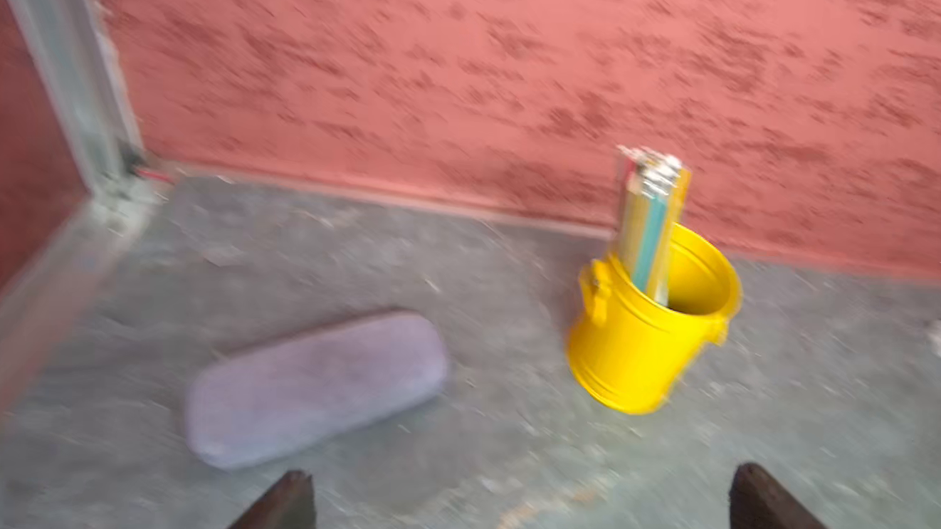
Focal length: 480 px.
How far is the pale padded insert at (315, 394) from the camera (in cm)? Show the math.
True size ≈ 6.3 cm
Edge pixels: (298, 336), (328, 436)
Size in the image = √((328 − 298)² + (436 − 336)²) = 104 px
Distance = focal length × true size ÷ size in the image = 480 × 6.3 ÷ 104 = 29.1 cm
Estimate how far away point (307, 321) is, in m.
0.37
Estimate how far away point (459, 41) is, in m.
0.41
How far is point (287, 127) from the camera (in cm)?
46.3
